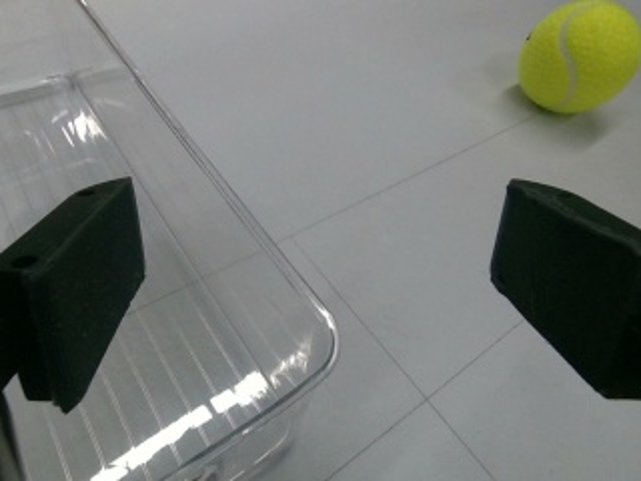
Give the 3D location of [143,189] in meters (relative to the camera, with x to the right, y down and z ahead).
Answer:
(-0.085, -0.025, 0.202)

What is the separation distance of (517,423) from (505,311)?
48 mm

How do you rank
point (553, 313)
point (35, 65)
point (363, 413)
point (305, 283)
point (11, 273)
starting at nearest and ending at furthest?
point (11, 273) → point (553, 313) → point (363, 413) → point (305, 283) → point (35, 65)

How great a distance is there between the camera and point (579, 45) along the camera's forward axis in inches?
10.31

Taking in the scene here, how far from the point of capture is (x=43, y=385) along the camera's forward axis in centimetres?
6.7

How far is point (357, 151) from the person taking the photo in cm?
24.4

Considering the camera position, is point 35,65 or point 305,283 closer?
point 305,283

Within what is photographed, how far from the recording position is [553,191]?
9.1cm

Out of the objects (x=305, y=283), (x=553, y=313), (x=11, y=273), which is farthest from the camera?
(x=305, y=283)

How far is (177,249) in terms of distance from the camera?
0.181m

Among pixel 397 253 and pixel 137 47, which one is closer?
pixel 397 253

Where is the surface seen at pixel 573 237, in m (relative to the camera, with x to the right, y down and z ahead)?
(0.045, -0.001, 0.080)

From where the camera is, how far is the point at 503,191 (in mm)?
244

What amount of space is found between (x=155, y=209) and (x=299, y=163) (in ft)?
0.257

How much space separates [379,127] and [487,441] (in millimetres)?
176

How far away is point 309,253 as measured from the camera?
0.633ft

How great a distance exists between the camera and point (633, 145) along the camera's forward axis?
11.63 inches

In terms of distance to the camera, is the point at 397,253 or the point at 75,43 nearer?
the point at 397,253

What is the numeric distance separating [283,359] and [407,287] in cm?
6.5

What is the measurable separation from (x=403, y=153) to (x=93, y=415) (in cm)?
19.8

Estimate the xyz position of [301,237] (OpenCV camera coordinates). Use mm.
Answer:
(-9, -1, 198)

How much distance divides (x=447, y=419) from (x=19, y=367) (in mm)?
139

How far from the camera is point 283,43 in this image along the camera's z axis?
30.8cm
